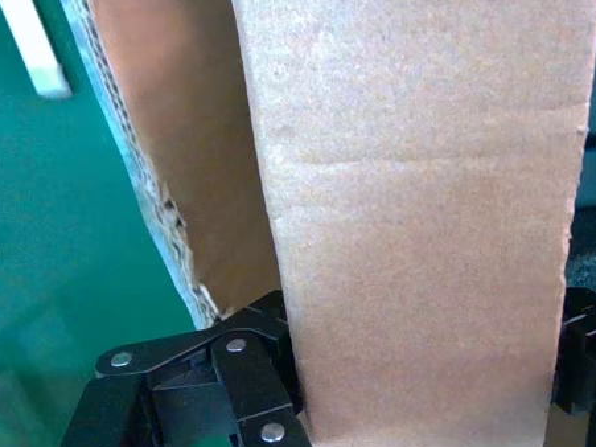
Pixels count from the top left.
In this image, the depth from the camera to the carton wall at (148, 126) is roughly 17.1 centimeters.
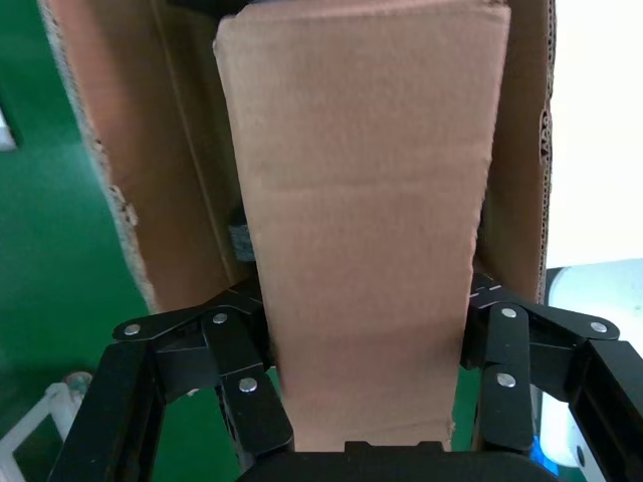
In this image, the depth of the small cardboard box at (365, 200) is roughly 10.6 centimeters.
